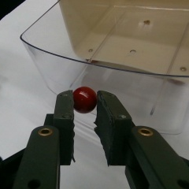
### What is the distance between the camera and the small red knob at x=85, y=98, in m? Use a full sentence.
The estimated depth of the small red knob at x=85, y=98 from the camera is 0.107 m.

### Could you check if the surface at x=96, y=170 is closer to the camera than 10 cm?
No

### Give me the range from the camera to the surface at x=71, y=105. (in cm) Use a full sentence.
The surface at x=71, y=105 lies at roughly 8.6 cm from the camera.

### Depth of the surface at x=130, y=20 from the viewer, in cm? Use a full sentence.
The surface at x=130, y=20 lies at roughly 23.1 cm from the camera.

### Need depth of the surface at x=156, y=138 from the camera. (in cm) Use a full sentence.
The distance between the lens and the surface at x=156, y=138 is 7.1 cm.

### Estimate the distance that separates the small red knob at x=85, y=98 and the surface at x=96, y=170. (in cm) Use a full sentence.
The small red knob at x=85, y=98 and the surface at x=96, y=170 are 6.5 cm apart.

